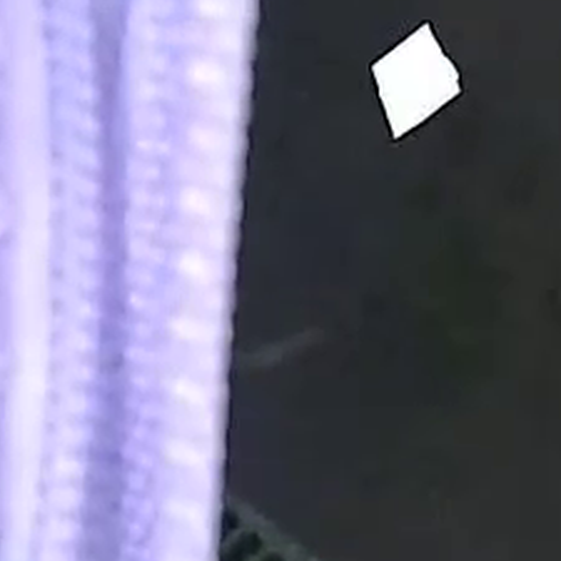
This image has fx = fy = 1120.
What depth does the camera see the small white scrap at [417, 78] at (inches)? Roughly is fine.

12 inches

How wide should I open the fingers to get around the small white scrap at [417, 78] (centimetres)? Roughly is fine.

2 centimetres

